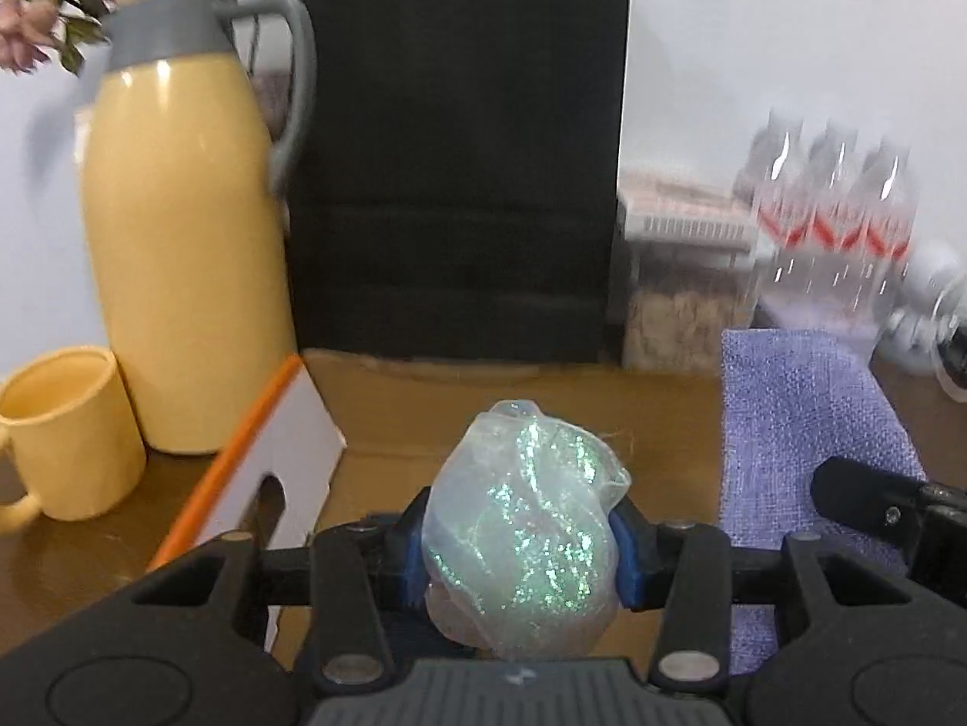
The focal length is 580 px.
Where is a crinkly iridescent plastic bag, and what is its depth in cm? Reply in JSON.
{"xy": [520, 549], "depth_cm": 11.2}
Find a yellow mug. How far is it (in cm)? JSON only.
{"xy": [66, 427], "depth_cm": 24.8}
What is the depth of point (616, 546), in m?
0.113
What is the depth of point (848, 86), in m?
0.453
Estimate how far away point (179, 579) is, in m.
0.077
